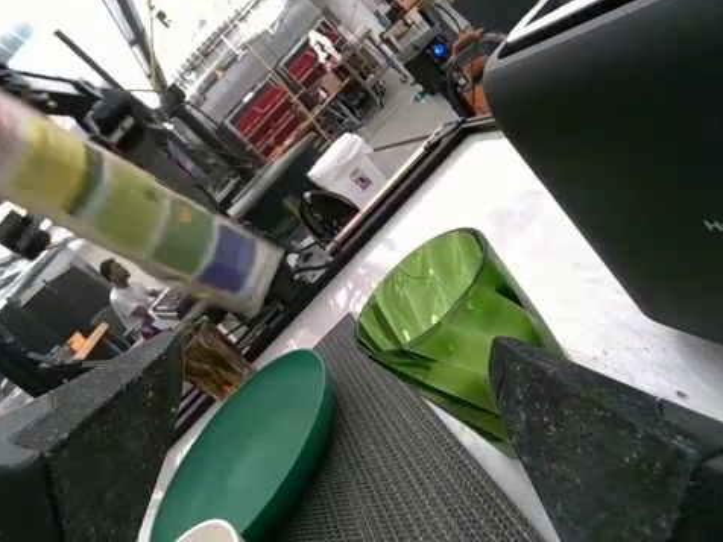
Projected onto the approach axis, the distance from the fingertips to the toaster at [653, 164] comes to 7.9 centimeters.
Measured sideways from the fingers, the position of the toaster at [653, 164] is 11.7 centimeters to the right.
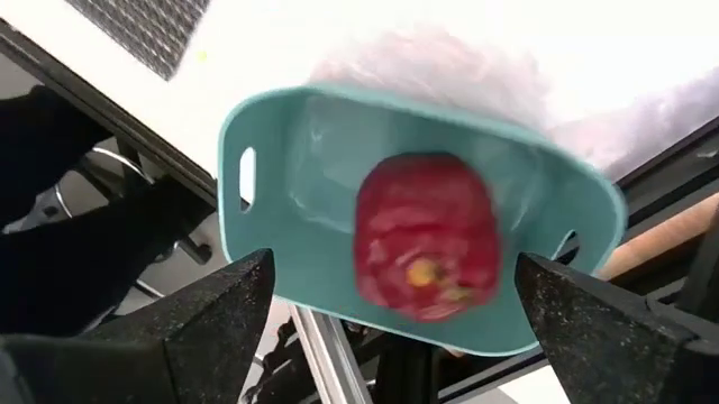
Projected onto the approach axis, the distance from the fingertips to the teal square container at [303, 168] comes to 11.9 centimeters.
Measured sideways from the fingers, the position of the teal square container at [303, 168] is 4.6 centimeters to the left.
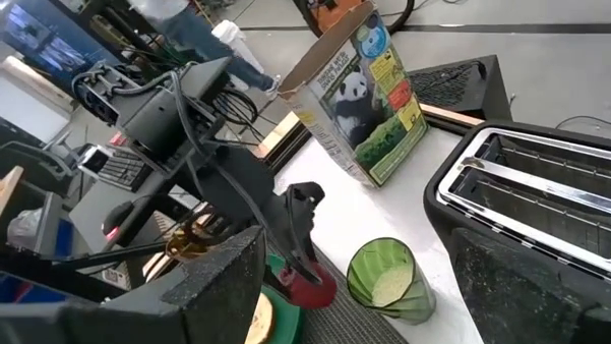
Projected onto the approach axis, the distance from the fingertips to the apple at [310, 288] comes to 25.4 centimeters.
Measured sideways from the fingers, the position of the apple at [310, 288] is 3.3 centimeters to the left.
